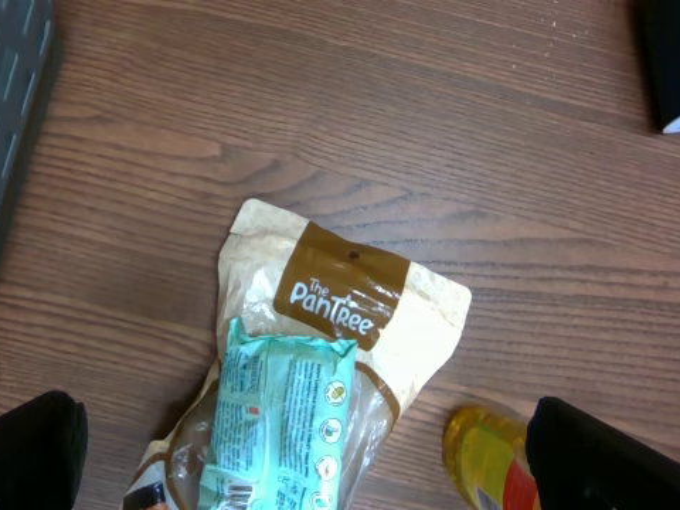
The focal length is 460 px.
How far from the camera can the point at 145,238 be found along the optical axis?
0.952ft

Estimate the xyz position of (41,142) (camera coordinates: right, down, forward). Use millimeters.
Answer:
(-195, -74, 284)

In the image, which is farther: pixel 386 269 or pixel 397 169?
pixel 397 169

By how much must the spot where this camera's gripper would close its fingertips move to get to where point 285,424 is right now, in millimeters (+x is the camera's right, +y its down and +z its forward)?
(-19, 54, 143)

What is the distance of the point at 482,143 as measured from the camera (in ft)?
1.081

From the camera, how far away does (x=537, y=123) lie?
337 millimetres

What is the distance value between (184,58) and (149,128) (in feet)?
0.175

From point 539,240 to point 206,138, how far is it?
0.238 meters

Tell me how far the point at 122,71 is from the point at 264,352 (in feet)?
0.689

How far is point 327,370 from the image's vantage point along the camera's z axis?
9.51 inches

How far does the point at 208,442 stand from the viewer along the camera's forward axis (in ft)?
0.812

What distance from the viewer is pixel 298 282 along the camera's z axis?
0.884ft

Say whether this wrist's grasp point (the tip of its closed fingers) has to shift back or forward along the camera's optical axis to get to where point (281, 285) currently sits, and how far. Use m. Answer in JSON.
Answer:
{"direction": "forward", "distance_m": 0.175}

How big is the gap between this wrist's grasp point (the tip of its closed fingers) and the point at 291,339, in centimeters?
15.7

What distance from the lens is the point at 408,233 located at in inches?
12.50

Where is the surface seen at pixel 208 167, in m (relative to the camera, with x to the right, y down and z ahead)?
(-0.087, -0.058, 0.300)

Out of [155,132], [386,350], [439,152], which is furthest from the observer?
[439,152]

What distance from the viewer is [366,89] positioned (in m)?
0.319

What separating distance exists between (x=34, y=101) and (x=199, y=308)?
0.161 m

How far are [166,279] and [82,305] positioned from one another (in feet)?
0.182

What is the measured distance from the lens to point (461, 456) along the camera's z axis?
0.936ft

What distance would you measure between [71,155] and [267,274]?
15.4 centimetres

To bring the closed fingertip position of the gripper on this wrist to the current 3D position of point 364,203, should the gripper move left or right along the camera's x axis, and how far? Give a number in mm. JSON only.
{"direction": "right", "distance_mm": 25}

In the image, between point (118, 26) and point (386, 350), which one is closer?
point (386, 350)

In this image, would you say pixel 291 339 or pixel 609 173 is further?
pixel 609 173

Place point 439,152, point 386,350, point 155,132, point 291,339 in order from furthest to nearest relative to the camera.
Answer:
point 439,152
point 155,132
point 386,350
point 291,339

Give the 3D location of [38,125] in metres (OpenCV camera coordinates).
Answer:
(-0.197, -0.085, 0.284)
